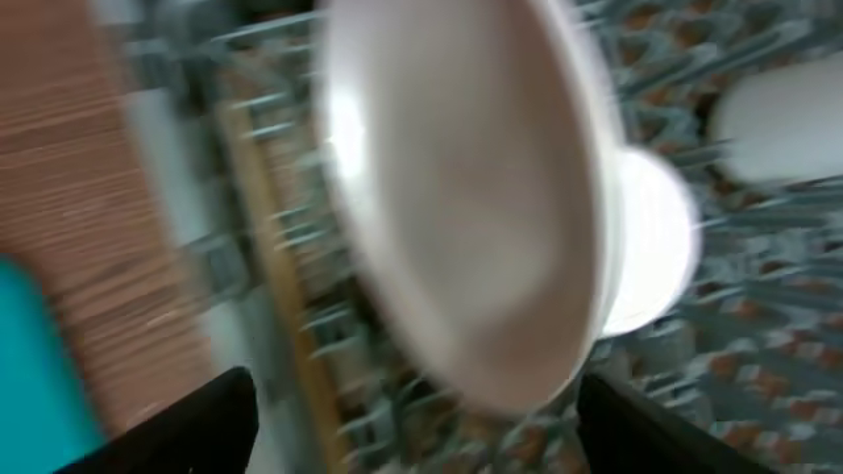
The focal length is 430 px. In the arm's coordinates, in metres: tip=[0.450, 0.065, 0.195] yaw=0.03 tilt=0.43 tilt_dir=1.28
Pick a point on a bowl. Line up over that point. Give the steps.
Bowl: at (653, 250)
Spot straight below the gripper: (376, 282)
Offset right in the image ≈ 0.134 m
Offset up in the image ≈ 0.026 m
Image right, in the arm's axes = (cos(yaw), sin(yaw)) = (cos(0.03), sin(0.03)) = (1.000, 0.030)
Image up, in the arm's axes = (-sin(yaw), cos(yaw)) = (-0.030, 1.000)
Move = offset right × image right + offset up × image up = 0.134 × (1.000, 0.030) + 0.026 × (-0.030, 1.000) = (0.133, 0.030) m
Goal = tip + move = (0.450, 0.065) + (0.133, 0.030) = (0.583, 0.095) m
Distance to move = √(0.133² + 0.030²) = 0.136 m
Lined up before the move (within 0.02 m)? 0.136 ≥ 0.02, so no
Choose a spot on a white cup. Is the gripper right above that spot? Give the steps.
White cup: at (790, 119)
Spot straight below the gripper: (376, 282)
Offset right in the image ≈ 0.218 m
Offset up in the image ≈ 0.098 m
Image right, in the arm's axes = (cos(yaw), sin(yaw)) = (cos(0.03), sin(0.03)) = (1.000, 0.030)
Image up, in the arm's axes = (-sin(yaw), cos(yaw)) = (-0.030, 1.000)
Move = offset right × image right + offset up × image up = 0.218 × (1.000, 0.030) + 0.098 × (-0.030, 1.000) = (0.215, 0.105) m
Goal = tip + move = (0.450, 0.065) + (0.215, 0.105) = (0.665, 0.170) m
Distance to move = √(0.215² + 0.105²) = 0.239 m
Lined up (within 0.02 m)? 0.239 ≥ 0.02, so no
